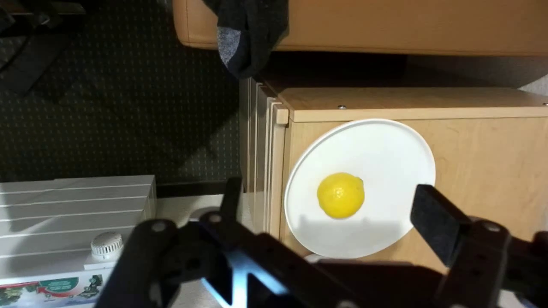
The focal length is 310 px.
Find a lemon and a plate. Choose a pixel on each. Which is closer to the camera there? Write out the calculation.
Lemon: at (340, 195), depth ≈ 46.4 cm
Plate: at (385, 158), depth ≈ 51.8 cm
Compare the depths: 46.4 < 51.8
Closer: lemon
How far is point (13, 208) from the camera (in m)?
0.907
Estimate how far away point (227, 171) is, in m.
1.317
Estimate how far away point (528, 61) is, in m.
0.677
